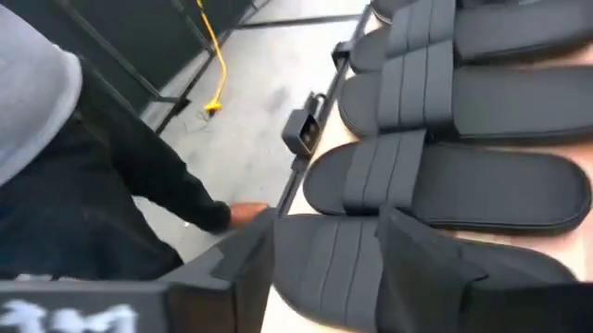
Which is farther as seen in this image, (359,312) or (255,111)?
(255,111)

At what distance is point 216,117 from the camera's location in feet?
6.409

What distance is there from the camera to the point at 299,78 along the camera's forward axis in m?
1.845

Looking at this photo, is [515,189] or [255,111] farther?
[255,111]

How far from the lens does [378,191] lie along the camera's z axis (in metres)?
0.283

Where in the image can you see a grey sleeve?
(32, 88)

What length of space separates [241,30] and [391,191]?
255.4cm

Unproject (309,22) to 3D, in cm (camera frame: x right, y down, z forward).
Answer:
(9.0, -105.6, 216.1)

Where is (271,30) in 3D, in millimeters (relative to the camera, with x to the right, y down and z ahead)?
(-198, -1069, 2306)

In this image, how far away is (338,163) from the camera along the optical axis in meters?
0.341

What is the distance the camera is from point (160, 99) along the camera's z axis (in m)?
2.256

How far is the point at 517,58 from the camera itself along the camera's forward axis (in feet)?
1.130

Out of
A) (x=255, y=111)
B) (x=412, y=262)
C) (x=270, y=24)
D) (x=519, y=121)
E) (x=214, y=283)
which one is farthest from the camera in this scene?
(x=270, y=24)

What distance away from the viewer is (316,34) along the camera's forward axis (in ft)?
6.697

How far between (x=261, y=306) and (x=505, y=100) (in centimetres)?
33.8

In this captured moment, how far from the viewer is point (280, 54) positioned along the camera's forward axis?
2079mm

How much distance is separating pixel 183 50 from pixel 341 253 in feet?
8.005

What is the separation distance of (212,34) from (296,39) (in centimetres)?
76.1
